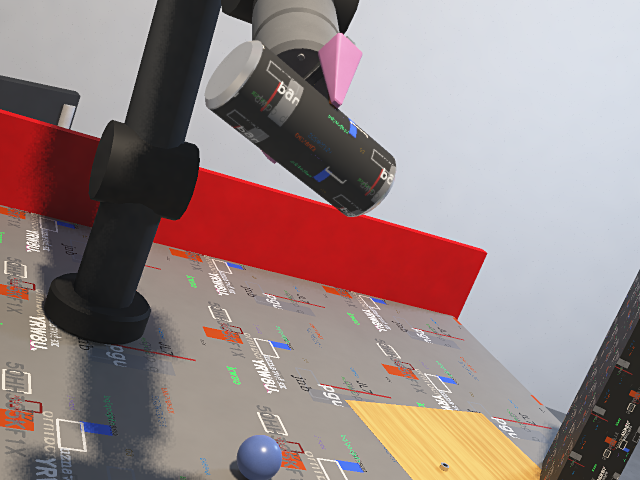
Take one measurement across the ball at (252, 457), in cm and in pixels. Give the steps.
Physical span ≈ 4.1 cm
Edge pixels: (237, 457), (281, 457)
Apparent span = 281 − 237 = 44 px
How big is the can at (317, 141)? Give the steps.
Physical span ≈ 13.9 cm
Edge pixels: (220, 63), (385, 196)
Apparent span = √((385 − 220)² + (196 − 63)²) = 212 px
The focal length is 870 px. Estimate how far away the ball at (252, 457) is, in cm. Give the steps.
Depth = focal length × physical span / apparent span = 870 × 4.1 / 44 = 81.1 cm
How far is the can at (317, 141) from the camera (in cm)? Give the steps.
Depth = focal length × physical span / apparent span = 870 × 13.9 / 212 = 57.0 cm
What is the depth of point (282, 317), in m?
1.25
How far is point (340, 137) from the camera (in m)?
0.56
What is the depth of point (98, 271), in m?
0.96
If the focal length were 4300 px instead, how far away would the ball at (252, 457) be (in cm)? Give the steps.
Depth = focal length × physical span / apparent span = 4300 × 4.1 / 44 = 400.7 cm
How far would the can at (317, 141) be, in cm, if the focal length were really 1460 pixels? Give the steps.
Depth = focal length × physical span / apparent span = 1460 × 13.9 / 212 = 95.7 cm
